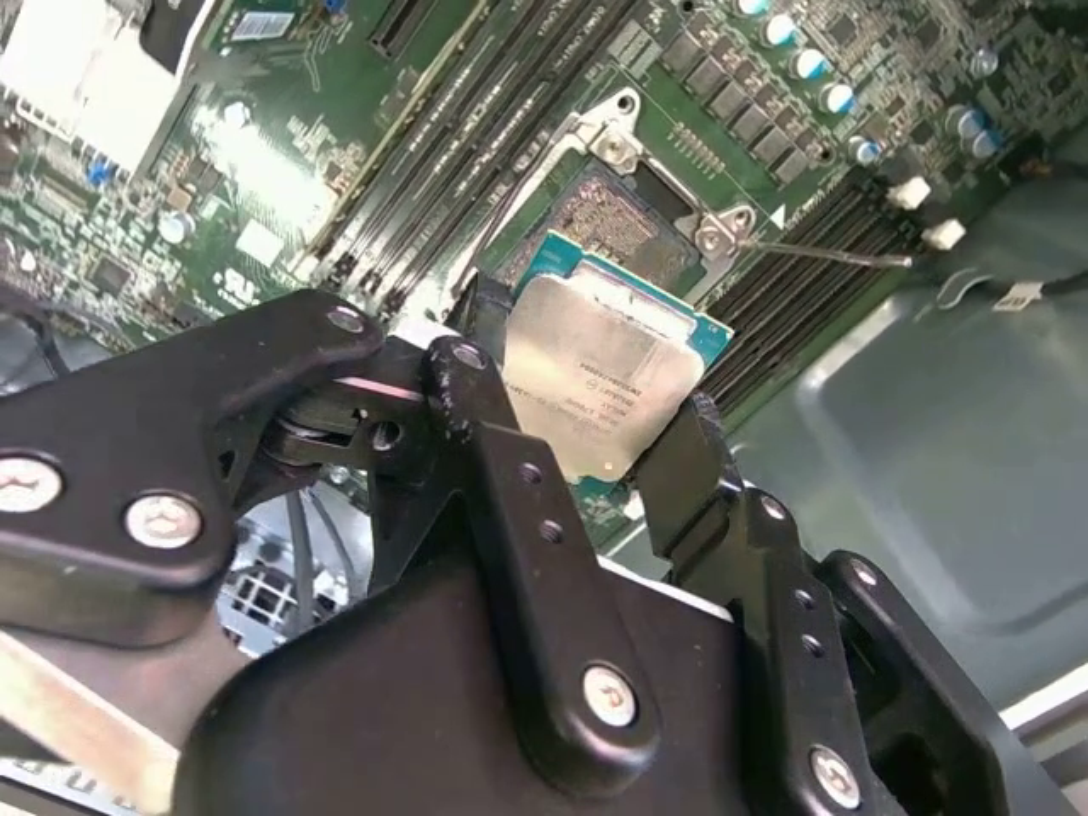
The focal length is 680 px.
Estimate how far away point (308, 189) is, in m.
0.228
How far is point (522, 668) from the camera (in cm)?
6.5
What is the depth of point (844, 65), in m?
0.211
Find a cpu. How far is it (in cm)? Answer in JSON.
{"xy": [604, 376], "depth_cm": 14.5}
